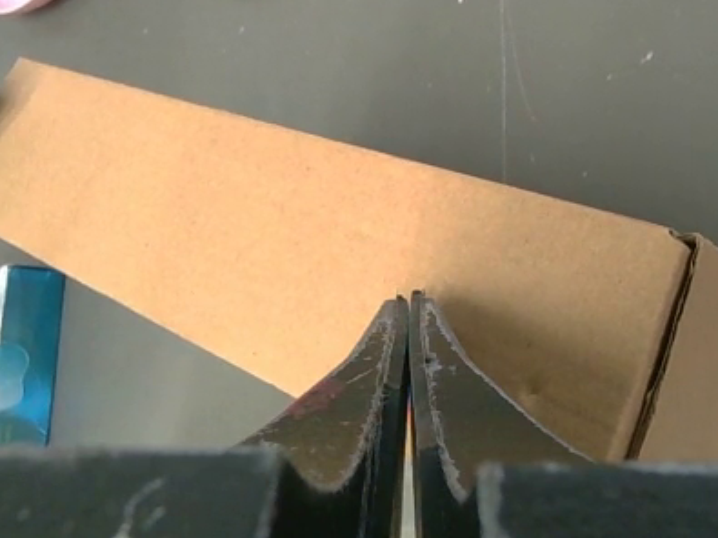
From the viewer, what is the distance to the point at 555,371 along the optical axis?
0.132 meters

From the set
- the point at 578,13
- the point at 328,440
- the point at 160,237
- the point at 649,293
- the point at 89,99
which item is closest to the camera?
the point at 328,440

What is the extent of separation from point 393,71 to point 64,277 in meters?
0.308

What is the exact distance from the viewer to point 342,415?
8.9cm

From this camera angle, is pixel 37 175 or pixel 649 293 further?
pixel 37 175

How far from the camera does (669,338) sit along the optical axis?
13.0 cm

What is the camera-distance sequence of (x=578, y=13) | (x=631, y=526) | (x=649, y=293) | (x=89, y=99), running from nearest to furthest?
1. (x=631, y=526)
2. (x=649, y=293)
3. (x=89, y=99)
4. (x=578, y=13)

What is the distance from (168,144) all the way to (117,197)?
22 millimetres

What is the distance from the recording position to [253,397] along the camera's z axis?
429mm

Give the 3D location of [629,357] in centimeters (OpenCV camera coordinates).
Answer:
(4.9, 1.6, 12.5)

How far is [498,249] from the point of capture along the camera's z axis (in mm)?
144

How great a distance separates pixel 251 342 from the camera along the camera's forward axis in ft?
0.571

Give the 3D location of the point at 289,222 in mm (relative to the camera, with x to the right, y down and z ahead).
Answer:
(-17, -12, 177)

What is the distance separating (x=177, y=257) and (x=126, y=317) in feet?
1.095

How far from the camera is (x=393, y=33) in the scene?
15.79 inches

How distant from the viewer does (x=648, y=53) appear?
312 mm

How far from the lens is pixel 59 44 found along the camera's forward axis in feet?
1.996

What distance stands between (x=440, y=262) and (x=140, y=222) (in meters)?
0.097

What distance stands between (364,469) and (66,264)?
172 mm

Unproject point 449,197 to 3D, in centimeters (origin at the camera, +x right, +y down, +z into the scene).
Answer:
(2.0, -1.6, 15.4)

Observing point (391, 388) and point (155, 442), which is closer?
point (391, 388)

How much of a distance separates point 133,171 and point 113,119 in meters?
0.024
